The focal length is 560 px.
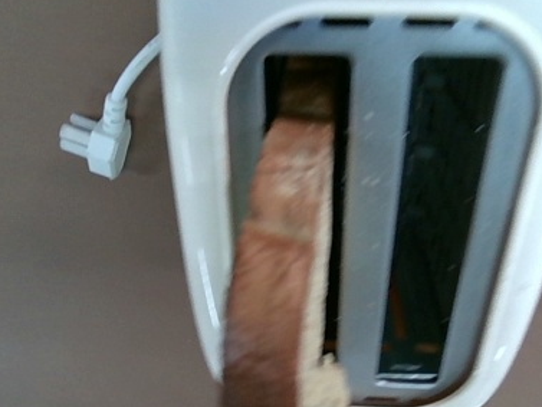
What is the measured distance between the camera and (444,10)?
14.5cm

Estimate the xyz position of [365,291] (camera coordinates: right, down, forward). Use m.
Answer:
(0.034, 0.031, 0.196)

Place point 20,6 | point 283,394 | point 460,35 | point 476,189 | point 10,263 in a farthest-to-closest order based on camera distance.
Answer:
point 10,263
point 20,6
point 476,189
point 460,35
point 283,394

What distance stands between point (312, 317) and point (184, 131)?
7.2 cm

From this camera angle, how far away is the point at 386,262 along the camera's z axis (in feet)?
0.62

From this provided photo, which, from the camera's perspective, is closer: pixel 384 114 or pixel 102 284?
pixel 384 114

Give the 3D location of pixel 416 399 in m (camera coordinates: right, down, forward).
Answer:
(0.059, 0.080, 0.219)

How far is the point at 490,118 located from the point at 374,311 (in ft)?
0.26

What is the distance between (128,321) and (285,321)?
334 millimetres

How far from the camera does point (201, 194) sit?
17.9 cm

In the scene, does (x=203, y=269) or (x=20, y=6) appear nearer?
(x=203, y=269)

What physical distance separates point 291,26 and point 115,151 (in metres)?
0.19

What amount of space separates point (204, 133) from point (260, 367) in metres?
0.08

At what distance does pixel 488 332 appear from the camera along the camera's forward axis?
7.59 inches

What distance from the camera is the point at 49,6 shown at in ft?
1.03

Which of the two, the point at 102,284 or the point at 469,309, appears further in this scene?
the point at 102,284

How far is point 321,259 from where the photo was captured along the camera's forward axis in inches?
5.80

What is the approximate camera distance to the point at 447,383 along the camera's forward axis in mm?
212

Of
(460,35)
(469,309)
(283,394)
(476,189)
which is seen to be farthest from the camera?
(469,309)

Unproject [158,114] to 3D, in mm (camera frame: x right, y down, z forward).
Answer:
(-66, -52, 339)

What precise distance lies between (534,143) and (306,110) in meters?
0.07

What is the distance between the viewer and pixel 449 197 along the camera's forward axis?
17.8 cm

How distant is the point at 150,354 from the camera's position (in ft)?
1.45
